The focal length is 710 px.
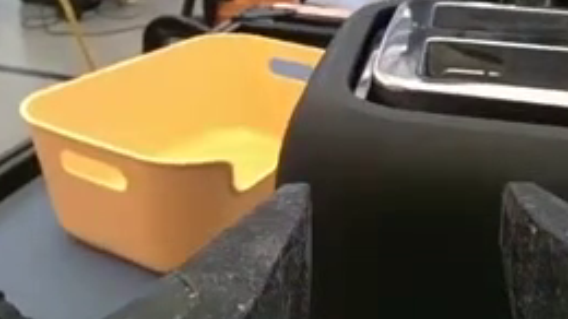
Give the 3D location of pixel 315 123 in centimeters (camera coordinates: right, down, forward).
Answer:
(0.8, -0.9, 17.0)

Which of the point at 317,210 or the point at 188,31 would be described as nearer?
the point at 317,210

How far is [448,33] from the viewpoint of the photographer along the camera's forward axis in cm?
20.7

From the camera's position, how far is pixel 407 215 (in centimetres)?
16.5

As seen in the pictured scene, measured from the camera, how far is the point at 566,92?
164mm

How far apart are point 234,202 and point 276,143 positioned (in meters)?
0.173

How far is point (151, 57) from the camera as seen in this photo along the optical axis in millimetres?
496

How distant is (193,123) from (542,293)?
0.466 m

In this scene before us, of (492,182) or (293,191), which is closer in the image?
(293,191)

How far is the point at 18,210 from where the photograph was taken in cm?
46.9

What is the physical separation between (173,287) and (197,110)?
0.474 meters

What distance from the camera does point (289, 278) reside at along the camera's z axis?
89 millimetres

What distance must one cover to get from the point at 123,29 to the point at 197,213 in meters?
3.465

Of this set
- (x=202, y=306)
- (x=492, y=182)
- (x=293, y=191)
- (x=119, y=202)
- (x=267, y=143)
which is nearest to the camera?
(x=202, y=306)

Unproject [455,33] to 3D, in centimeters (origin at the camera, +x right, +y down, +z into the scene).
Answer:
(5.2, -3.8, 20.7)

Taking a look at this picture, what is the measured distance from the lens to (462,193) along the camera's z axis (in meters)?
0.156

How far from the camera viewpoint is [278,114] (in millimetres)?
549

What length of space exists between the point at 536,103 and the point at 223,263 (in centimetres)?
10.5

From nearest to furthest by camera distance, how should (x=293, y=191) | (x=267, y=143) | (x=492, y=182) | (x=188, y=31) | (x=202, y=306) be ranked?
(x=202, y=306), (x=293, y=191), (x=492, y=182), (x=267, y=143), (x=188, y=31)

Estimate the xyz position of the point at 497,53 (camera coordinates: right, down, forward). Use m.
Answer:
(0.059, -0.029, 0.190)

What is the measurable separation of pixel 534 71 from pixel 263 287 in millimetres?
133

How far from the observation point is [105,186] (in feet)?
1.262

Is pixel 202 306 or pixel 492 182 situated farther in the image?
pixel 492 182
